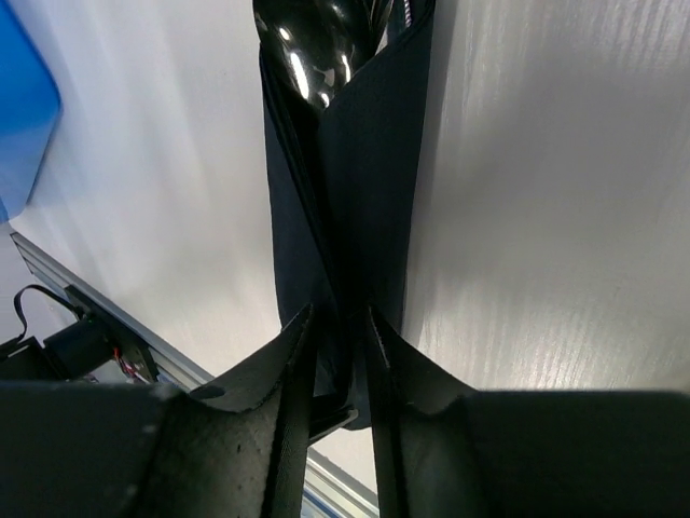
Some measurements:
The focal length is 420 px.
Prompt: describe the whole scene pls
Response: Two black gripper fingers come in from the bottom, near the lower end of a dark folded cloth that holds shiny metal cutlery. The cloth lies on a pale, slightly glossy surface, with part of a blue object at the upper left. At the lower left, past a metal-edged rail, there's some black hardware with a cable.

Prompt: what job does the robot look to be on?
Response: It seems to be wrapping or handling cutlery in a dark cloth.

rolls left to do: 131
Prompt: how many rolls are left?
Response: 131 rolls

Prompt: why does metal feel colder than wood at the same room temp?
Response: Metal conducts heat away from your skin faster than wood does.

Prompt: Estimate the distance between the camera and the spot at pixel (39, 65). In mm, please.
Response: 283 millimetres.

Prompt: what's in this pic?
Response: A black gripper is over a dark folded cloth pouch with shiny metal cutlery sticking out of it, on a pale surface.

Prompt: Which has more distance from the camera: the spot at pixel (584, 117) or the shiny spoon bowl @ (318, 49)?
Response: The shiny spoon bowl @ (318, 49).

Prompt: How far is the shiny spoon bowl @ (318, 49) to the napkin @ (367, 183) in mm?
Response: 45 millimetres.

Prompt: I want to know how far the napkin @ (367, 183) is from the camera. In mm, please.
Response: 139 millimetres.

